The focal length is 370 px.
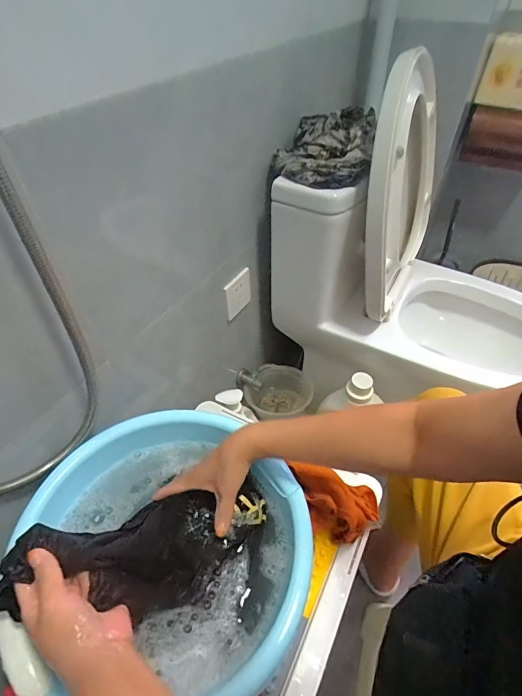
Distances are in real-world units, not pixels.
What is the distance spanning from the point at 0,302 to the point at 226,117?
1.682 feet

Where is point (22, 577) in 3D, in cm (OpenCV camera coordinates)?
(-21.5, 20.7, 33.8)

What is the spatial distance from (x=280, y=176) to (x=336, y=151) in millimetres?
110

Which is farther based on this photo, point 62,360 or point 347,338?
point 347,338

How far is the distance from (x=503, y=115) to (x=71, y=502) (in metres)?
1.25

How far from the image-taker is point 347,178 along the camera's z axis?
0.64 meters

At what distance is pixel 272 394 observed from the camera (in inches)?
39.61

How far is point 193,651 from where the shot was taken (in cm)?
40.4

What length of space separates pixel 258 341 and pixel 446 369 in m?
0.44

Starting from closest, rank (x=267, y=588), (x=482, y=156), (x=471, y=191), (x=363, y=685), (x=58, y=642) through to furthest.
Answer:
(x=58, y=642), (x=267, y=588), (x=363, y=685), (x=482, y=156), (x=471, y=191)

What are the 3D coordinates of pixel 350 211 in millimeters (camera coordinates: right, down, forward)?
(161, -245, 675)

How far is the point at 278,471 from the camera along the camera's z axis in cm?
51.1

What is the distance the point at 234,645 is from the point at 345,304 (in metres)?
0.65

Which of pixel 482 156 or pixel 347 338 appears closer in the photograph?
pixel 347 338

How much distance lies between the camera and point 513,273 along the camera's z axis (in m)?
1.23

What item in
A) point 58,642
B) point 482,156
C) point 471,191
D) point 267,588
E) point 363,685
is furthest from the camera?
point 471,191

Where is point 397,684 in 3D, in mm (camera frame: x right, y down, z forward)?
(137, 339, 377)

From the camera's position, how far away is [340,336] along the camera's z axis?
0.84 m

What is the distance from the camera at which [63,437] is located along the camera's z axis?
0.51 meters

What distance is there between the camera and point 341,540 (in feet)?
1.86

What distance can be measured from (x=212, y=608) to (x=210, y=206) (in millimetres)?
646

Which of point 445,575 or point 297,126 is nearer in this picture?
point 445,575

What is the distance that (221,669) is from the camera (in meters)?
0.39
